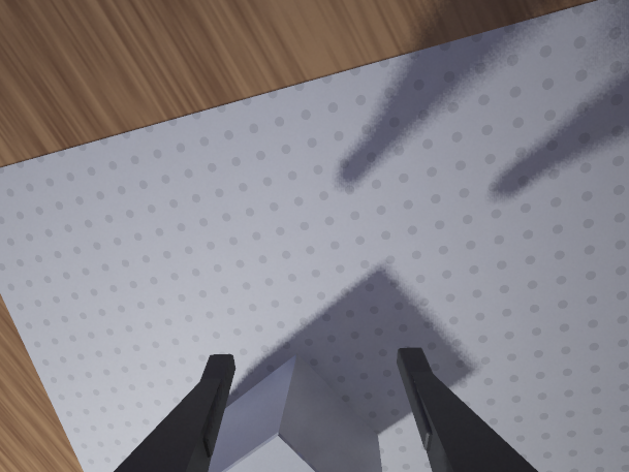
the depth at the box located at x=293, y=434, in millimetres?
It's about 137 millimeters away.

What's the distance to the spot at x=366, y=109 from the camera position, in millimetres?
It's about 150 millimeters away.

What distance separates the spot at x=545, y=357 from the camera, in millimetres?
Somewhere near 171 millimeters.

Camera-to-spot at x=494, y=163 range, in millimetres?
I'd say 150 millimeters.

how about the spot at x=31, y=228, is it farther than 90 millimeters from the camera
yes

